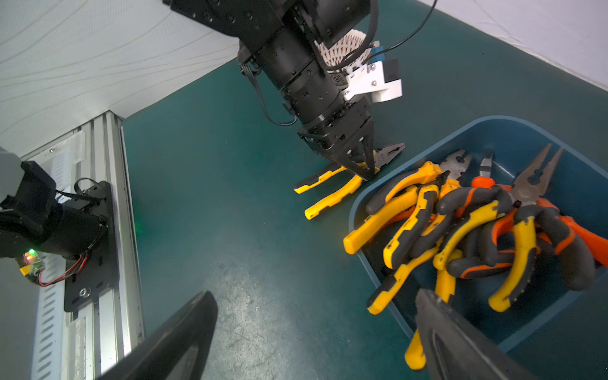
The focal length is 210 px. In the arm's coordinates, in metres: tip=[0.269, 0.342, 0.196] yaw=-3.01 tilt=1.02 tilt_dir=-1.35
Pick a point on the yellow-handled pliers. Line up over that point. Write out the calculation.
Yellow-handled pliers: at (329, 194)
Going straight down, the gripper lands at: (333, 318)
Gap right in the picture ≈ 0.001 m
Gap up in the picture ≈ 0.151 m
Picture right, in the arm's axes = (cos(yaw), sin(yaw)) = (cos(-3.01), sin(-3.01)) = (-0.991, -0.131)
Picture up, in the arm's axes = (-sin(yaw), cos(yaw)) = (0.131, -0.991)
Move = gap right × picture right + gap up × picture up = 0.001 × (-0.991, -0.131) + 0.151 × (0.131, -0.991) = (0.019, -0.150) m
New position = tip + move = (0.269, 0.342) + (0.019, -0.150) = (0.288, 0.192) m
Distance to move = √(0.019² + (-0.150)²) = 0.151 m
Lined up before moving (within 0.02 m)? 0.151 ≥ 0.02, so no
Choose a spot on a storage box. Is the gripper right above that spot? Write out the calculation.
Storage box: at (493, 131)
Going straight down, the gripper lands at: (333, 318)
Gap right in the picture ≈ 0.205 m
Gap up in the picture ≈ 0.183 m
Picture right, in the arm's axes = (cos(yaw), sin(yaw)) = (cos(-3.01), sin(-3.01)) = (-0.991, -0.131)
Picture up, in the arm's axes = (-sin(yaw), cos(yaw)) = (0.131, -0.991)
Move = gap right × picture right + gap up × picture up = 0.205 × (-0.991, -0.131) + 0.183 × (0.131, -0.991) = (-0.179, -0.208) m
New position = tip + move = (0.269, 0.342) + (-0.179, -0.208) = (0.090, 0.134) m
Distance to move = √((-0.179)² + (-0.208)²) = 0.274 m
Lined up (within 0.02 m)? 0.274 ≥ 0.02, so no
